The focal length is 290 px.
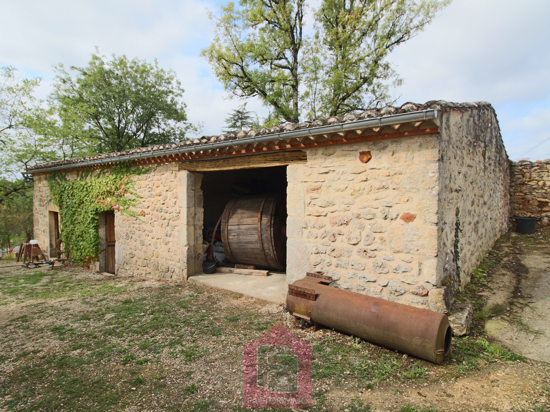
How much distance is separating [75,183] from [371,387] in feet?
28.7

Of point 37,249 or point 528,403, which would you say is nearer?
point 528,403

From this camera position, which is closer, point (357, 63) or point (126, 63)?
point (357, 63)

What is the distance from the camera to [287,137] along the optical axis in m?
4.03

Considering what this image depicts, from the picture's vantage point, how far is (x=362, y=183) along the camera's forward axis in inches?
149

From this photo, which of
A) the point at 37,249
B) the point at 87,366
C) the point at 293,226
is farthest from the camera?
the point at 37,249

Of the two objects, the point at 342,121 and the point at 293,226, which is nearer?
the point at 342,121

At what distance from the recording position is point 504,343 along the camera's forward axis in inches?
124

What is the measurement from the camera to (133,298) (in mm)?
5054

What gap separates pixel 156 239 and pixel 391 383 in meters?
5.27

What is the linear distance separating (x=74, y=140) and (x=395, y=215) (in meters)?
15.9

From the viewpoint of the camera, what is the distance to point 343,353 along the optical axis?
305 cm

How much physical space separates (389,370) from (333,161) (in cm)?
252

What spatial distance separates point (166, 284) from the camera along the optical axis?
5.81 metres

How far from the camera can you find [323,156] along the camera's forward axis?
4119mm

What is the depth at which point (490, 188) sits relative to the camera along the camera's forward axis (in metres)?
6.32

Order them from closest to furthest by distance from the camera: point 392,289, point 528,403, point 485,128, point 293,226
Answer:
point 528,403, point 392,289, point 293,226, point 485,128

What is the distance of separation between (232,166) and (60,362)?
3494 millimetres

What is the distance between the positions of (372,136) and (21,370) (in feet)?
14.9

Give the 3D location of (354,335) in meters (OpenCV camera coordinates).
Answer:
(0.90, 1.47, 3.32)

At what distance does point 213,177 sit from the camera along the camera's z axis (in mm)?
8236

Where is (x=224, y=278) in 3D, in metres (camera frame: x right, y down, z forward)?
(-1.03, 1.46, 5.96)

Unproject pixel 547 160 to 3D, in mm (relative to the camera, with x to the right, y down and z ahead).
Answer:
(8061, -1357, 8627)
